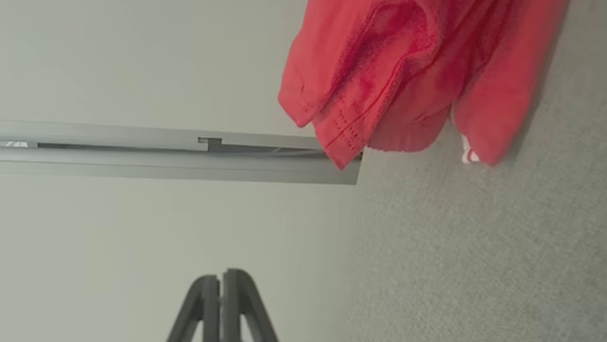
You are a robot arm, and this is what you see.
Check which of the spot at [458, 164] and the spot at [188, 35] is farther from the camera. The spot at [188, 35].
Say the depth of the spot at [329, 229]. About 79.4 centimeters.
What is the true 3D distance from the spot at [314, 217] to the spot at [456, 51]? About 55.4 centimeters.
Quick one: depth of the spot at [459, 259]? About 27.1 centimeters.
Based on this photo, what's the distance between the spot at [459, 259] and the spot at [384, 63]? About 10.7 centimeters.
